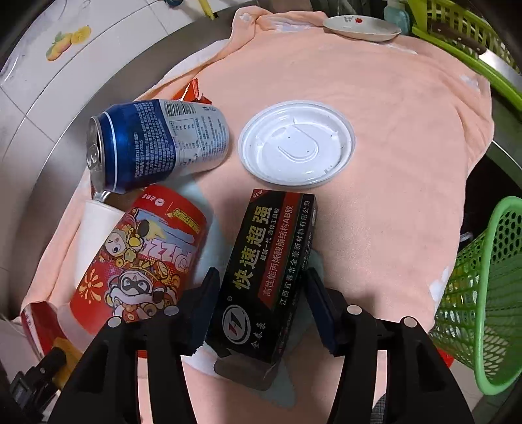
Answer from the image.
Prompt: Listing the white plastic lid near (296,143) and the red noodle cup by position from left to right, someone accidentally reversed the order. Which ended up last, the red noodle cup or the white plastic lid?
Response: the red noodle cup

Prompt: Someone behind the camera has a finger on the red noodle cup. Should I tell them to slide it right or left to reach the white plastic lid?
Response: right

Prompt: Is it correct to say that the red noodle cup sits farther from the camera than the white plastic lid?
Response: no

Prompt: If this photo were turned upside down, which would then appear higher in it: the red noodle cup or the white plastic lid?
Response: the red noodle cup

